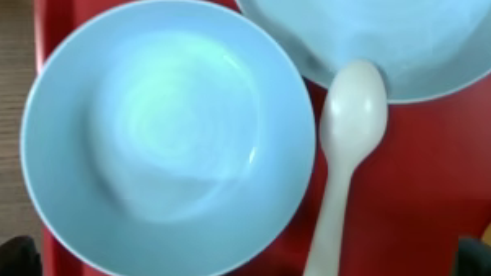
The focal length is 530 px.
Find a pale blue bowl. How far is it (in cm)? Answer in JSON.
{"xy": [168, 126], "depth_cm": 26.0}
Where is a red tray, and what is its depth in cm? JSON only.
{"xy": [486, 149], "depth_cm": 29.5}
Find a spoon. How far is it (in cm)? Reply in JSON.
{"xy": [353, 126], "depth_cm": 25.0}
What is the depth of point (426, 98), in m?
0.267
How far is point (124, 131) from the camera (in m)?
0.256
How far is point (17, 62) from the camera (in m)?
0.251
